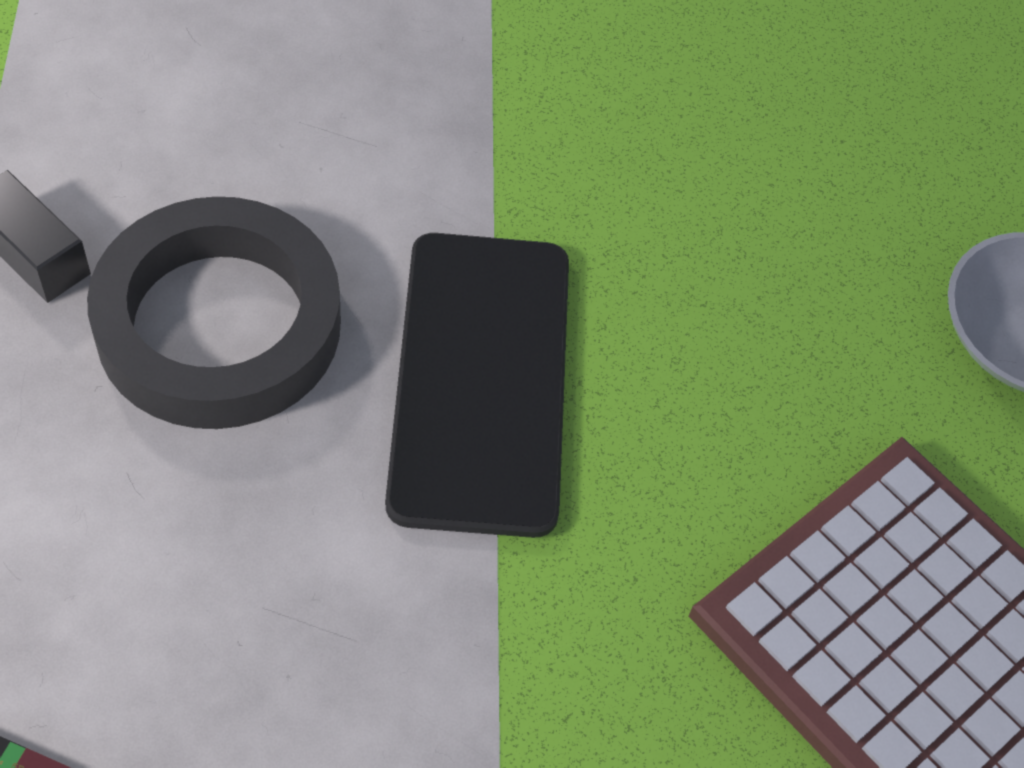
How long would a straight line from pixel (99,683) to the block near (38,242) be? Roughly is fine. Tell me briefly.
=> Close to 20 cm.
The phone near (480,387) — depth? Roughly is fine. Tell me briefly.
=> Estimated at 68 cm.
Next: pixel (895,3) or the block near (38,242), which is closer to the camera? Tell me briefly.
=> The block near (38,242) sits closer.
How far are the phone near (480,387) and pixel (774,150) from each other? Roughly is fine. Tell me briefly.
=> About 21 cm.
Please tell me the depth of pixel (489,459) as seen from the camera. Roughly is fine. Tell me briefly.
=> It's about 66 cm away.
